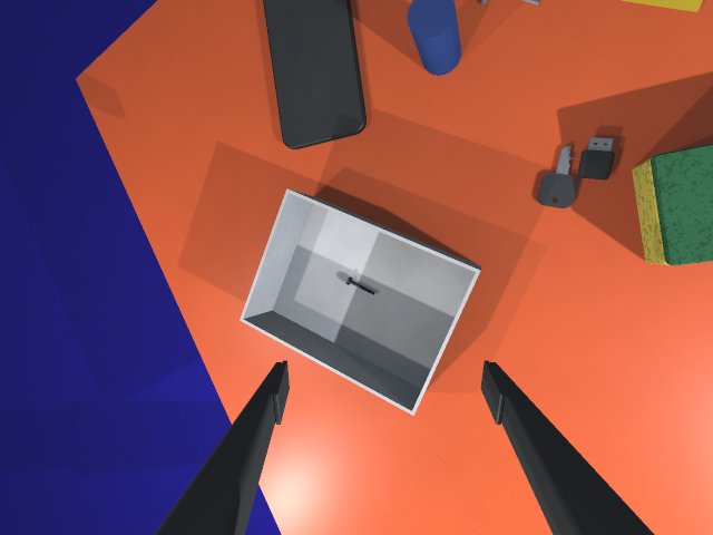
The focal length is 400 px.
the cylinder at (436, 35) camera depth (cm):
25.8
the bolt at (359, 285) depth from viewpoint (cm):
33.7
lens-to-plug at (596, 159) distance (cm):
27.9
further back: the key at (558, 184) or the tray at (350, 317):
tray
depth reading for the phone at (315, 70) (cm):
34.0
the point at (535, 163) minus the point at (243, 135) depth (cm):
-7.6
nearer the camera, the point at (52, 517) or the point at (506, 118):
point at (506, 118)
